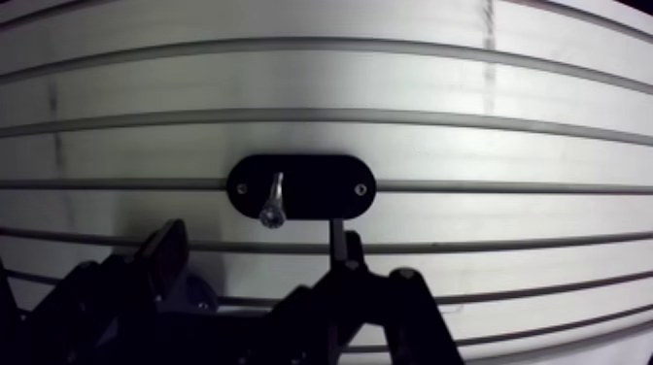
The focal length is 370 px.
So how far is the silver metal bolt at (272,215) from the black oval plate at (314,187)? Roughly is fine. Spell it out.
forty-eight millimetres
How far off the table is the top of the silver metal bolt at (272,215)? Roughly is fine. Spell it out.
fifty-six millimetres
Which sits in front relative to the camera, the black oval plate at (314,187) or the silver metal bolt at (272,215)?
the silver metal bolt
